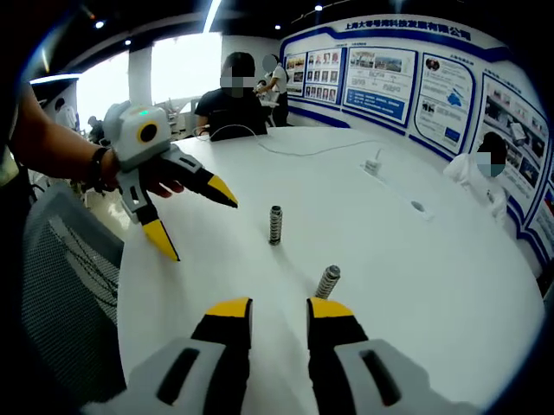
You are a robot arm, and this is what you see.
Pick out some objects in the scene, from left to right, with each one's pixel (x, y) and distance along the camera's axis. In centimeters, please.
- metal spring: [275, 212]; 21.3 cm
- metal spring: [331, 274]; 14.9 cm
- white plug: [372, 167]; 44.0 cm

